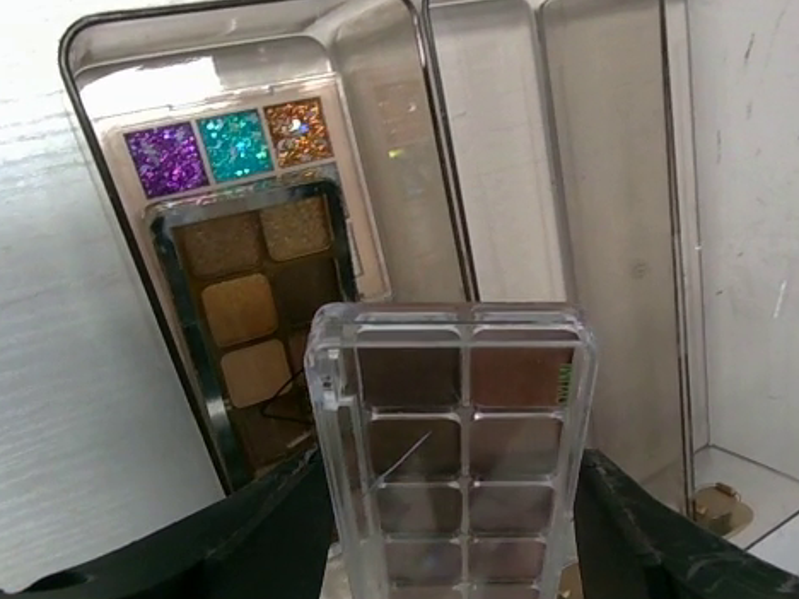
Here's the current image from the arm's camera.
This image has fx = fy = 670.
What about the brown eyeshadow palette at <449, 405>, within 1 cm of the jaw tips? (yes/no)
No.

